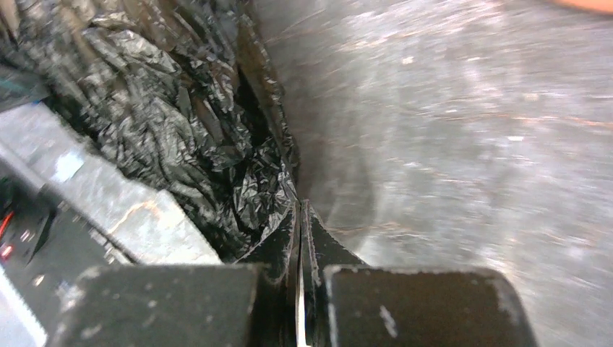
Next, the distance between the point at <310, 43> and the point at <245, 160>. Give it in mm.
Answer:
about 115 mm
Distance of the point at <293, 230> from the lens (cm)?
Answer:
about 10.6 cm
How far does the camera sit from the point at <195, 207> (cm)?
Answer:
about 18.6 cm
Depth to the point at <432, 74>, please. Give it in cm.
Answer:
about 19.3 cm
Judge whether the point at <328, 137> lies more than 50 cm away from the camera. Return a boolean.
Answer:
false
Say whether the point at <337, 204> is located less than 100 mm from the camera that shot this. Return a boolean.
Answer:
false
